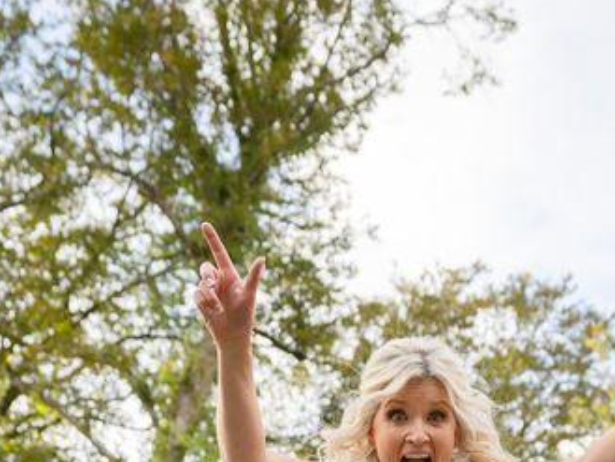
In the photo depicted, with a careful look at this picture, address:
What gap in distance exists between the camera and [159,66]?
1412 centimetres

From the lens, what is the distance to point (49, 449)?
13.9 m

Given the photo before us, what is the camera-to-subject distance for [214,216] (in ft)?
43.7

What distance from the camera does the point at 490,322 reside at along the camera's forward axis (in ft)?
54.4

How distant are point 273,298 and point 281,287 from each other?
18 cm

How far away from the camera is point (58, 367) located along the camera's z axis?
44.1 ft

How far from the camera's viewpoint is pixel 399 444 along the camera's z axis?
3293mm

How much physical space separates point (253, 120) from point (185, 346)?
2.81 metres

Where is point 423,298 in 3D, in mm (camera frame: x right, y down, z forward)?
(1503, 872, 15649)

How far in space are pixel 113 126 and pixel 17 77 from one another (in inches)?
53.5

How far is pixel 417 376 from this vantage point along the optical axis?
336 cm

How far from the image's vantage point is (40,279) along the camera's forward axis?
13127 millimetres

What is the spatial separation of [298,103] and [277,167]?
90cm

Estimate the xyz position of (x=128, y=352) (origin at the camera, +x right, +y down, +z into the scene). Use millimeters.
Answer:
(-2041, 1386, 13889)

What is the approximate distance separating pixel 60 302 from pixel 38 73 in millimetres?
2797

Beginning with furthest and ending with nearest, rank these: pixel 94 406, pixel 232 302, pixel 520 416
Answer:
pixel 520 416
pixel 94 406
pixel 232 302

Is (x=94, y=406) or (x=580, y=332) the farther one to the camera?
(x=580, y=332)

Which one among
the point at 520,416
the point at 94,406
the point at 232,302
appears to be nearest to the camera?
the point at 232,302

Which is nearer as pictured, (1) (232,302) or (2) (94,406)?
(1) (232,302)

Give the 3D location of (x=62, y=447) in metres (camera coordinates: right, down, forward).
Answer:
(-2.82, 2.51, 14.08)

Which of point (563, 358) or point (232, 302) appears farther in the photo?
point (563, 358)

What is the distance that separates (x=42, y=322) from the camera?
12996 millimetres

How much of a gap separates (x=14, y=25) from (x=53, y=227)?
96.5 inches
